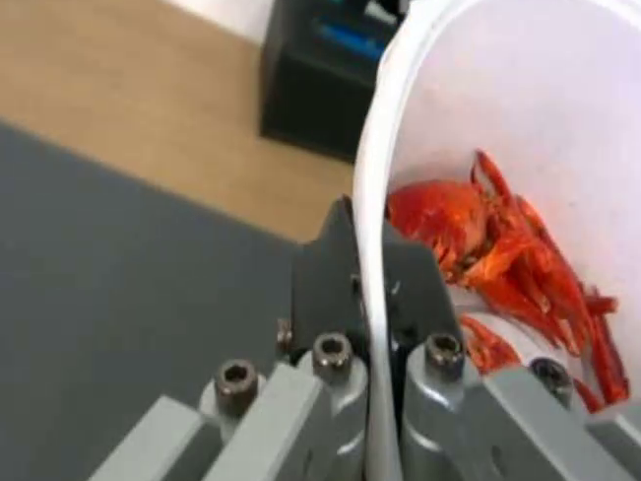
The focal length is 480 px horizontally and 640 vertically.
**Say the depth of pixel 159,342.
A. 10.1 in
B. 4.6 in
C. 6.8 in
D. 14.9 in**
D

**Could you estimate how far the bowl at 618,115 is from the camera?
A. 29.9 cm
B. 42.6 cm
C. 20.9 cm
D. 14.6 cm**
C

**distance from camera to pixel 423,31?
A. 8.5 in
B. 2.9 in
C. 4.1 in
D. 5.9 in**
D

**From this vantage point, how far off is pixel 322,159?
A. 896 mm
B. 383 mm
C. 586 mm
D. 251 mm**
C

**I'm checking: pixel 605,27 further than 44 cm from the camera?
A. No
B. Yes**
A

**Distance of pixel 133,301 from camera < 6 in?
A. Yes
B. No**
B

